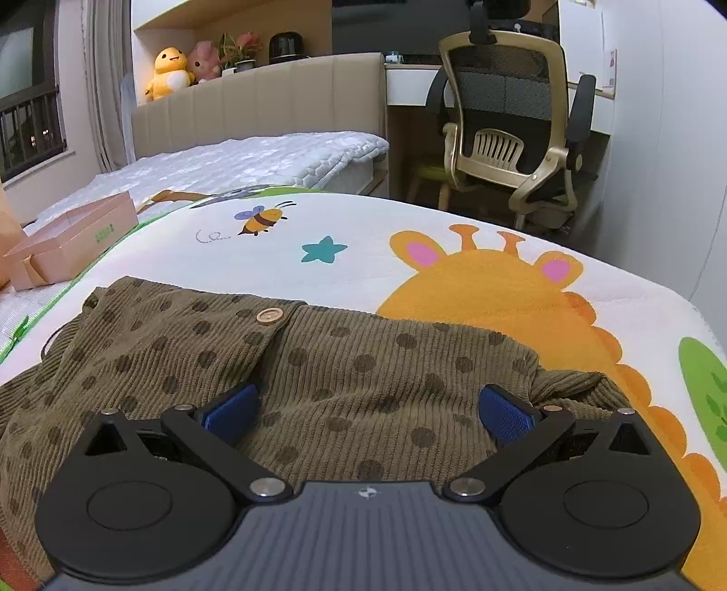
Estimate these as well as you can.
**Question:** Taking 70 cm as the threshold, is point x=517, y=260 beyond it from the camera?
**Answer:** No.

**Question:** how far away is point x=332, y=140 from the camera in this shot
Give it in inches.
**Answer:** Approx. 38.7 in.

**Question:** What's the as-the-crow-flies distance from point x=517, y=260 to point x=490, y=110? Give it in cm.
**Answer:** Approx. 106.6 cm.

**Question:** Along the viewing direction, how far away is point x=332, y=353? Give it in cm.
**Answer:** Approx. 13.5 cm.

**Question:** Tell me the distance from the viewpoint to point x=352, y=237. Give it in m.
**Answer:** Approx. 0.320 m.

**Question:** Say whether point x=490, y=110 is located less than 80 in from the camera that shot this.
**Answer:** Yes.

